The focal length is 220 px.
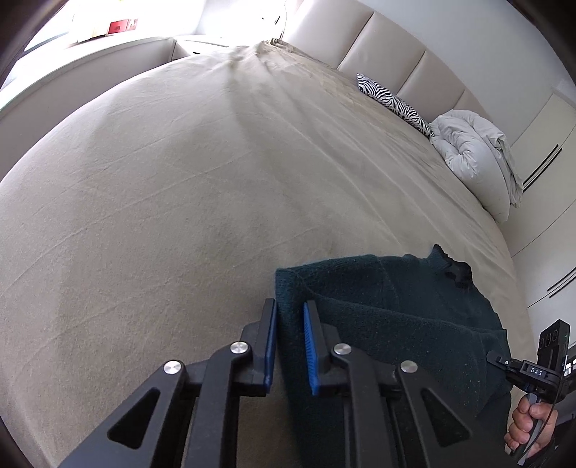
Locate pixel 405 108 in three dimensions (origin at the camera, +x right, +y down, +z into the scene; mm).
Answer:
(745, -885, 1045)

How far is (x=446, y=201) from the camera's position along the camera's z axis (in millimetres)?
455

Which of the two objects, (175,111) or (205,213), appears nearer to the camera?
(205,213)

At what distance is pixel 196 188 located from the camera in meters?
0.141

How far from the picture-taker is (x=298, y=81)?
449 millimetres

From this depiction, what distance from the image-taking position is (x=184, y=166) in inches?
5.76

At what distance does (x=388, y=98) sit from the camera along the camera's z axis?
40.01 inches

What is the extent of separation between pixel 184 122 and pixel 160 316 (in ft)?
0.599

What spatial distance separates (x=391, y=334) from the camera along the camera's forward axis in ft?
0.426

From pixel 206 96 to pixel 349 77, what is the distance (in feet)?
4.645

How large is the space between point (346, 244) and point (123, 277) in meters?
0.162

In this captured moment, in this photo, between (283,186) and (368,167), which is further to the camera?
(368,167)

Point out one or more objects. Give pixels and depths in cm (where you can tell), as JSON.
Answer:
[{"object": "beige bed sheet", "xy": [180, 180], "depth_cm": 13.8}, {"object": "dark teal knit sweater", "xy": [396, 316], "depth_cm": 13.8}, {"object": "zebra-print pillow", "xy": [392, 100], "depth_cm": 102.2}, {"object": "white rolled duvet", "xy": [475, 158]}]

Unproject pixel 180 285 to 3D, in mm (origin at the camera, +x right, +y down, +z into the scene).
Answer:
(-56, 20, 104)

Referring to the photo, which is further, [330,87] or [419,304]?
[330,87]

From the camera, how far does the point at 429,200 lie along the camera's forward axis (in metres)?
0.365

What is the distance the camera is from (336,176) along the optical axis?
234mm

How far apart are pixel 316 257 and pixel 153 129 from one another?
0.185 m
